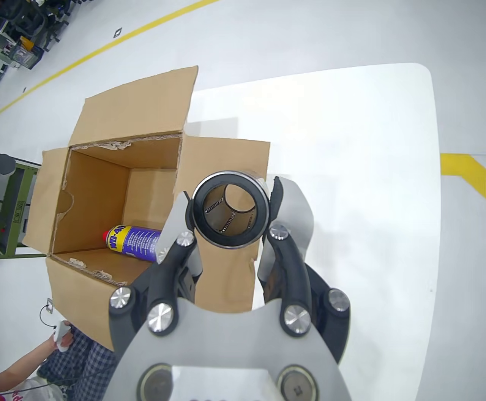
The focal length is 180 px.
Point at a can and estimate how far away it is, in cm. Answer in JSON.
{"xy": [132, 240], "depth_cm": 38.1}
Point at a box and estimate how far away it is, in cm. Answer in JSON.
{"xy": [113, 160], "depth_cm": 42.7}
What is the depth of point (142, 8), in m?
1.772
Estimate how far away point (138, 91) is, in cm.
31.2
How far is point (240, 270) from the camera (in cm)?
21.8
